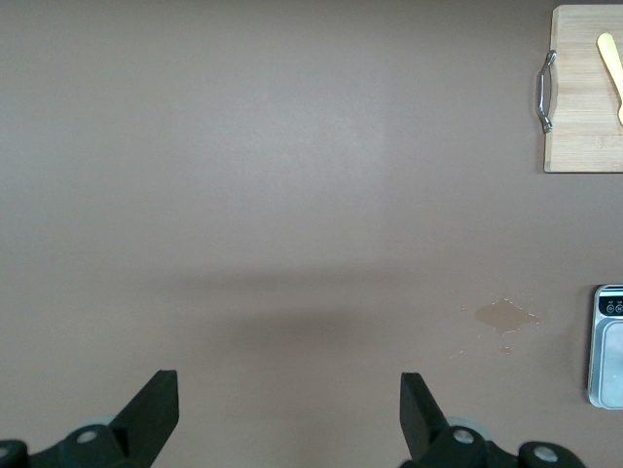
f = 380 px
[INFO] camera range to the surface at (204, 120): 550 mm
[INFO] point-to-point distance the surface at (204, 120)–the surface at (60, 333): 395 mm
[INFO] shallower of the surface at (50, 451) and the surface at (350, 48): the surface at (50, 451)
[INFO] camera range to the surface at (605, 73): 564 mm
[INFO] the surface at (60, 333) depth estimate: 576 mm
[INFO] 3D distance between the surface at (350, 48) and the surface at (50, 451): 570 mm
